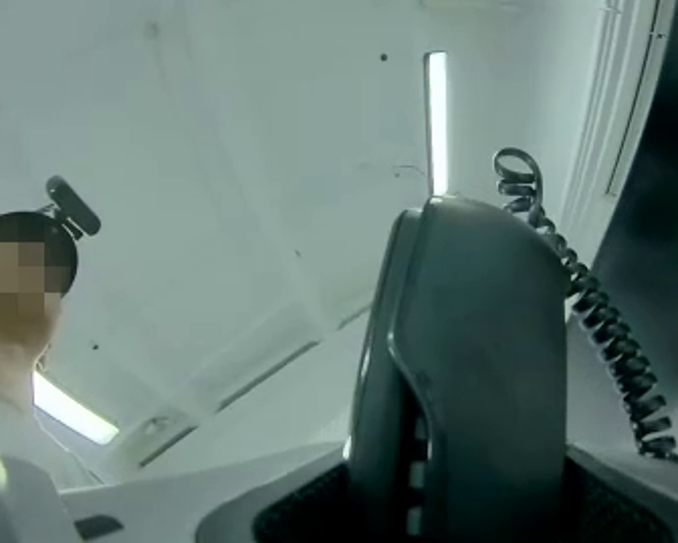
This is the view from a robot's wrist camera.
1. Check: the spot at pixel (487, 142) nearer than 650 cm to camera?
Yep
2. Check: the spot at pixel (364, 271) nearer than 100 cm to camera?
Nope
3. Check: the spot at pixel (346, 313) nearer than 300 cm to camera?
Nope
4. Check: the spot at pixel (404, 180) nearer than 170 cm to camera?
Nope
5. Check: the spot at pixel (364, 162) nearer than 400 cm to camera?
Yep
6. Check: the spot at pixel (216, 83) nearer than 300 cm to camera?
Yep
